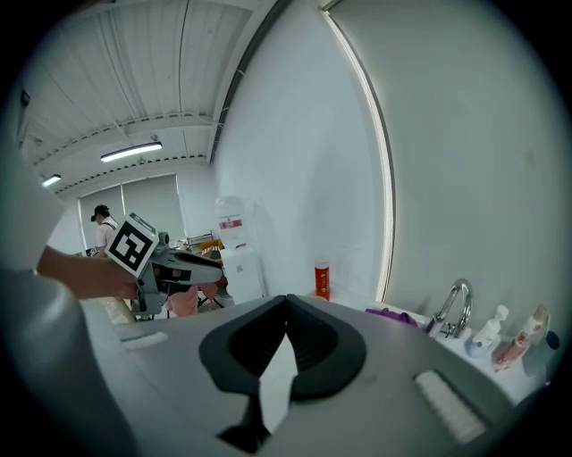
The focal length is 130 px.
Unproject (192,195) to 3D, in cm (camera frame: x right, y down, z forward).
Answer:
(-266.7, -92.6, 334.9)

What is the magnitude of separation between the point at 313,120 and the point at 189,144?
3395mm

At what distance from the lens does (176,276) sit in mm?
168

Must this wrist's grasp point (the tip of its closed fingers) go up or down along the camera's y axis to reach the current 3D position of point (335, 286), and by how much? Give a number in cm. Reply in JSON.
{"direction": "down", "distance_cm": 21.1}

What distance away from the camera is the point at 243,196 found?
1451 mm

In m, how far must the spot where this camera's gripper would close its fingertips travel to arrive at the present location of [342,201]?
0.456

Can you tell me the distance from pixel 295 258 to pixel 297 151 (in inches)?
23.67

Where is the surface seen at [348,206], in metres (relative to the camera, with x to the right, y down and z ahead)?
(0.224, -0.079, 0.463)

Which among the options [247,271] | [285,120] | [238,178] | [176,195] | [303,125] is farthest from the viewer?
[176,195]

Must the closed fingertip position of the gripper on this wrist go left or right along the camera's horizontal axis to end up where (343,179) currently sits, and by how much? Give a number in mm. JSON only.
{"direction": "right", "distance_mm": 215}

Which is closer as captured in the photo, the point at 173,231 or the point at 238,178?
the point at 238,178

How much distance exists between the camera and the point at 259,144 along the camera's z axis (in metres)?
0.925

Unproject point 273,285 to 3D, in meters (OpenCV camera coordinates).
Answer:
(-0.114, 0.526, 1.190)

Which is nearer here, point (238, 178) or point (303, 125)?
point (303, 125)

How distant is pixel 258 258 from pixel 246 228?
1.149 feet

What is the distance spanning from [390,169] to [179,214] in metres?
4.473

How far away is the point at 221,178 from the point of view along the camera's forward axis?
256.5 centimetres

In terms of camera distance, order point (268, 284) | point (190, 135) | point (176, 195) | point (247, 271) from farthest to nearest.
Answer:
point (176, 195)
point (190, 135)
point (268, 284)
point (247, 271)

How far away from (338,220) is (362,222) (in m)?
0.102

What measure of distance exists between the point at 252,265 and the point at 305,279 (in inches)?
24.23

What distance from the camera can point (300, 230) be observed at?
0.722 m

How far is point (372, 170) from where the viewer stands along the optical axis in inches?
14.22

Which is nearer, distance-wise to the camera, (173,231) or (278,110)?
(278,110)

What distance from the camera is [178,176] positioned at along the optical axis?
3.113 m

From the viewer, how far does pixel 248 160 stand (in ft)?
3.834

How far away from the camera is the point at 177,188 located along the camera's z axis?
3.160 metres

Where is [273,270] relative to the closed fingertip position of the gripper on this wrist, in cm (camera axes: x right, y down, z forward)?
(-10.8, 31.7, 103.3)
